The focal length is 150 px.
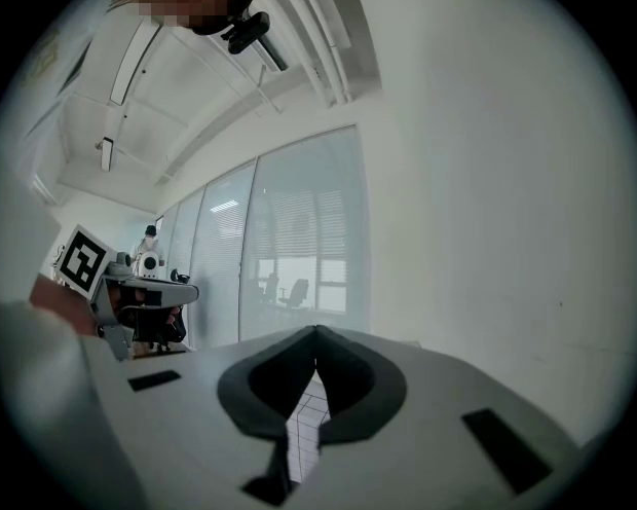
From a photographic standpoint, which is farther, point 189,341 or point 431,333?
point 189,341

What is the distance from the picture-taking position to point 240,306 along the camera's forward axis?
4.092 ft

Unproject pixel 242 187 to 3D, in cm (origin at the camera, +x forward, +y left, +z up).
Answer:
(146.8, 80.7, 71.9)

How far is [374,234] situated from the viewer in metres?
0.900

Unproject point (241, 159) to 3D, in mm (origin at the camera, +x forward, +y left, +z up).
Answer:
(1580, 932, 1158)

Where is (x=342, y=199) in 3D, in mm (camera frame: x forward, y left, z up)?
(1016, -166, 377)

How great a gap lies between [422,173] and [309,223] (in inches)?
33.14

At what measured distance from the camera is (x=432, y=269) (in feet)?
2.439

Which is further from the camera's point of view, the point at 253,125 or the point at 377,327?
the point at 253,125

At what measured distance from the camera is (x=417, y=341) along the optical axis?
2.332ft

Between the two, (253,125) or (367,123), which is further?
(253,125)

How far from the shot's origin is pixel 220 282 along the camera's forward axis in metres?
1.402

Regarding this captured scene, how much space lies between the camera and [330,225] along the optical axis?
3.365ft

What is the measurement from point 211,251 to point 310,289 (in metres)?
1.301

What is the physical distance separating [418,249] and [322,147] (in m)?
1.095

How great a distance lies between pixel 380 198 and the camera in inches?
35.91

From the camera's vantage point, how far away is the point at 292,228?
3.742 feet

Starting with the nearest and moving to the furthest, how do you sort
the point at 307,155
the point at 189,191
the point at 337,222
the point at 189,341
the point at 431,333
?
1. the point at 431,333
2. the point at 337,222
3. the point at 307,155
4. the point at 189,341
5. the point at 189,191

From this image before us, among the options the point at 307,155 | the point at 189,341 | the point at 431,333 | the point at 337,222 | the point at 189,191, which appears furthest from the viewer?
the point at 189,191

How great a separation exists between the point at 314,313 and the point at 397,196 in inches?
36.02

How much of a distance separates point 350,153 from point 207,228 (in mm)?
1798

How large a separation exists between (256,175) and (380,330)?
1711mm

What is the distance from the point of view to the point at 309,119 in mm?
1266
